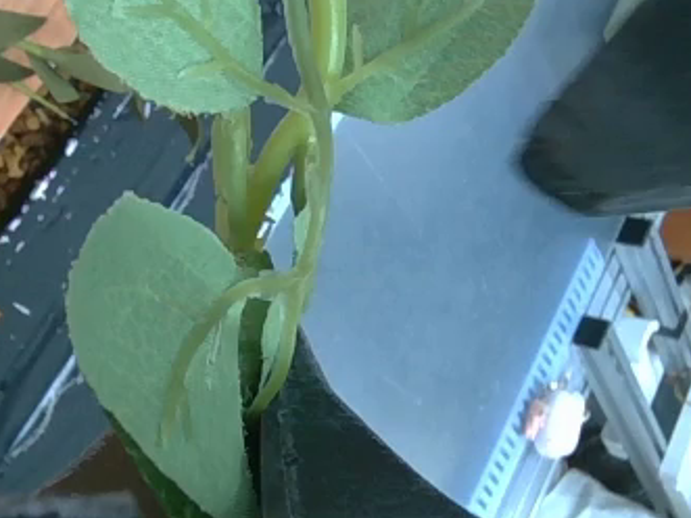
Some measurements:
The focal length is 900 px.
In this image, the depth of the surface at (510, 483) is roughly 75.7 centimeters.
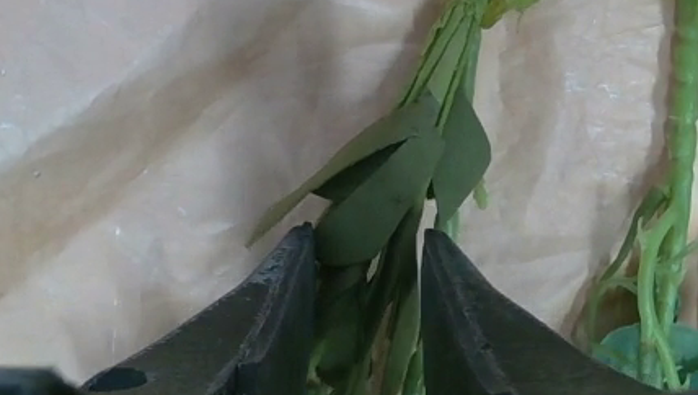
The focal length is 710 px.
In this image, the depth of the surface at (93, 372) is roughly 18.6 centimeters.
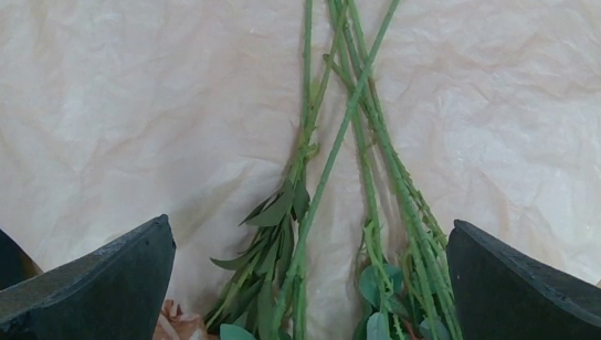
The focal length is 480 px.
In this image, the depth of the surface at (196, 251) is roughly 31.7 centimeters.
